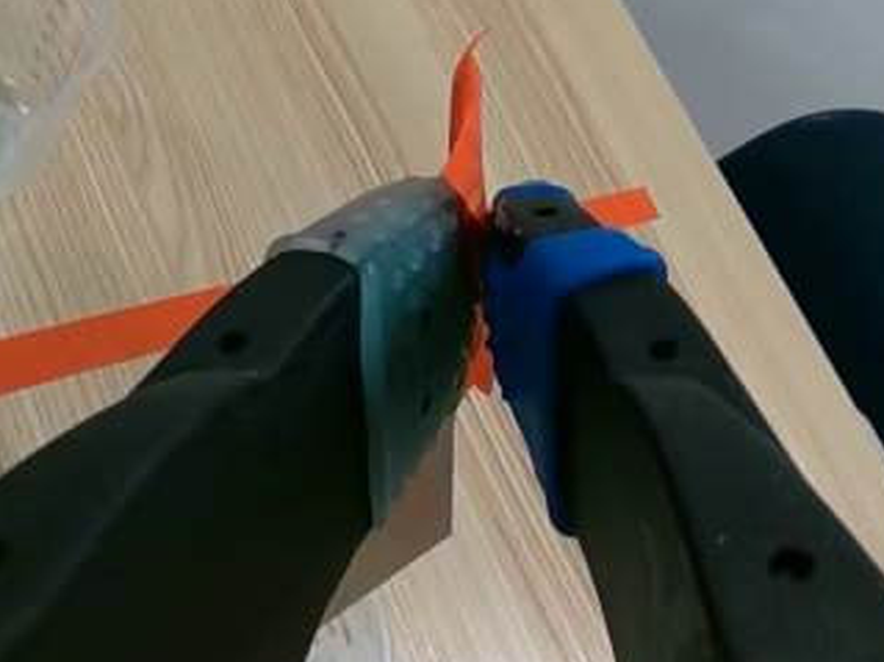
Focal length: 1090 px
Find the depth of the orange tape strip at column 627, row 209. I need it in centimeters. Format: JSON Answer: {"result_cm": 56.8}
